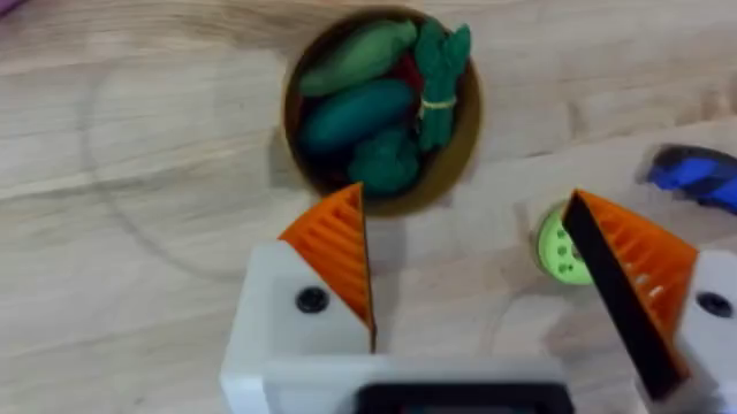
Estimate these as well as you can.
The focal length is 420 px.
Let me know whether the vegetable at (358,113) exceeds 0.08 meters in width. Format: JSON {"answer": false}
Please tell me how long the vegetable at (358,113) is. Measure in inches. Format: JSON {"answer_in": 3.5}
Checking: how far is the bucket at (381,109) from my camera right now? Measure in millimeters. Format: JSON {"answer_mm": 301}
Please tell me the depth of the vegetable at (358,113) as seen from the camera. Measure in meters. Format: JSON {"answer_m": 0.298}
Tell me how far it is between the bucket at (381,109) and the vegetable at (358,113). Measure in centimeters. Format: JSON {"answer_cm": 1.7}
